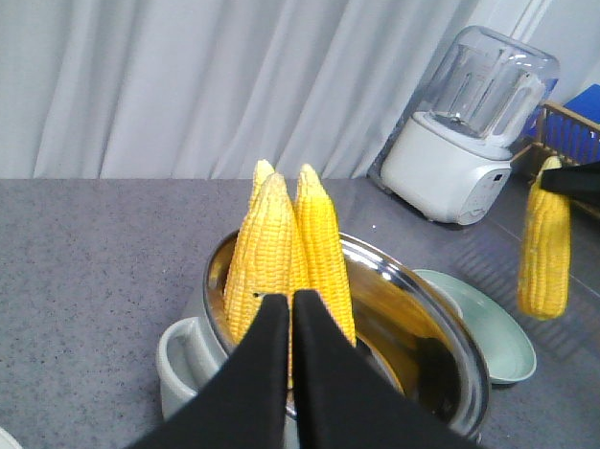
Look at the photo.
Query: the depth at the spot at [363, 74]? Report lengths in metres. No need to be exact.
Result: around 0.86 metres
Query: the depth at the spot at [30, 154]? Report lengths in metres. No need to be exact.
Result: around 0.58 metres
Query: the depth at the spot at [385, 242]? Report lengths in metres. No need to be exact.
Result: around 0.85 metres
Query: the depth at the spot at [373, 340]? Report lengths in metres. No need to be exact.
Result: around 0.49 metres
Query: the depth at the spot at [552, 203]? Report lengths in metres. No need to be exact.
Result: around 0.45 metres
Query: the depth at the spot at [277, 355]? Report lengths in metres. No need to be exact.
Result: around 0.09 metres
